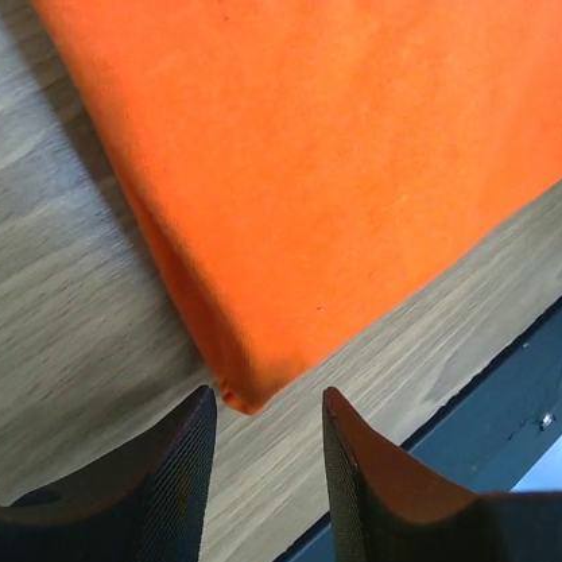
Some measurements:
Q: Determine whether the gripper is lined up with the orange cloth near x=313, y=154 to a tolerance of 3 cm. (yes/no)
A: No
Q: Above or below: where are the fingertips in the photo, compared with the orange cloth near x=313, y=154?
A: In the photo, the fingertips are below the orange cloth near x=313, y=154.
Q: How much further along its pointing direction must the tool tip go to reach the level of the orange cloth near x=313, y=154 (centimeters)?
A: Close to 4.2 cm.
